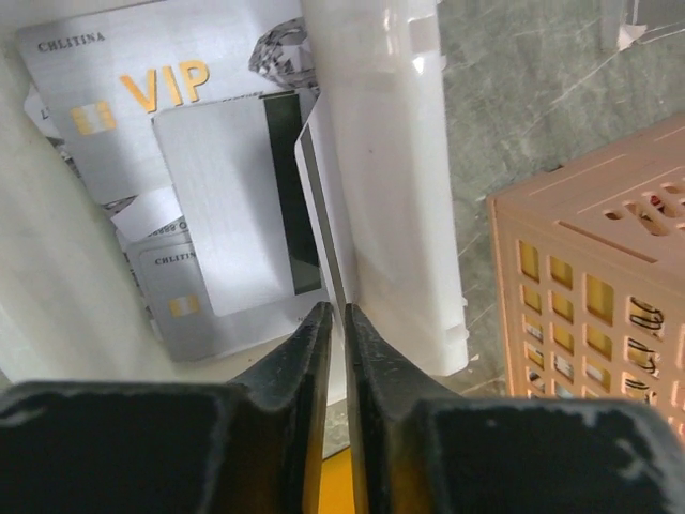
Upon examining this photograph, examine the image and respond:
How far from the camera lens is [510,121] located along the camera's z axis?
0.21m

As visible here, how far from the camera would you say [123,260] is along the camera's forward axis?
15.4 cm

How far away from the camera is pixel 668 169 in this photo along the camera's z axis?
192 millimetres

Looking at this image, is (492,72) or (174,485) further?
(492,72)

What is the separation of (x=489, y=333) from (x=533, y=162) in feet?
0.34

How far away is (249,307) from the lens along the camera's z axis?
172 millimetres

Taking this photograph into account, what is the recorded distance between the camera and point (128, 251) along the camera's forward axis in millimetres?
152

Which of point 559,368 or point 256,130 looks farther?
point 559,368

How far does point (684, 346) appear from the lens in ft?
0.48

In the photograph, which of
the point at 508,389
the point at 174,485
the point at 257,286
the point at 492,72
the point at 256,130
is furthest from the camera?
the point at 508,389

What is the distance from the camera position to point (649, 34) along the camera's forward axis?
8.12 inches

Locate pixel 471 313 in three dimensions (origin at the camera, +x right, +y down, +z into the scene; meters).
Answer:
(0.077, 0.032, 0.247)

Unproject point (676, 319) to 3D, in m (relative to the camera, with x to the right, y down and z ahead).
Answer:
(0.117, 0.021, 0.145)

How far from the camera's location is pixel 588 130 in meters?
0.22

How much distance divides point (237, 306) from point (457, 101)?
13.5cm

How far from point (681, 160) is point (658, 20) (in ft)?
0.23

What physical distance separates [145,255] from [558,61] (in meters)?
0.21

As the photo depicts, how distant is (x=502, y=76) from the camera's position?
195mm

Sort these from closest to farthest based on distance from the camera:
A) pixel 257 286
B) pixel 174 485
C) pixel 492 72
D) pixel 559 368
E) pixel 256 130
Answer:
pixel 174 485 < pixel 256 130 < pixel 257 286 < pixel 492 72 < pixel 559 368

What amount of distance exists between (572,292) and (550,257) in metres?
0.02

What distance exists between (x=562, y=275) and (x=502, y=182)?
57 millimetres

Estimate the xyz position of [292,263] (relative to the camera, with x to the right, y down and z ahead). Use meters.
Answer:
(-0.019, 0.002, 0.167)

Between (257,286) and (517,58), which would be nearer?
(257,286)
